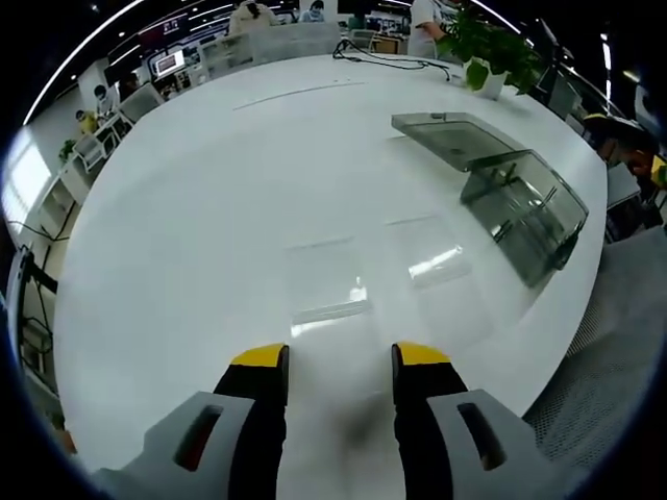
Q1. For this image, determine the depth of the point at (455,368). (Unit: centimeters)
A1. approx. 11.2cm

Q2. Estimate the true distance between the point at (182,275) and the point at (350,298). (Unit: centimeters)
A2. approx. 13.8cm

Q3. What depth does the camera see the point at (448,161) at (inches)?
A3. approx. 6.9in

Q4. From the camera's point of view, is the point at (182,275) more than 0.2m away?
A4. no

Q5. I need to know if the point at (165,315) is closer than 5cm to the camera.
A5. no

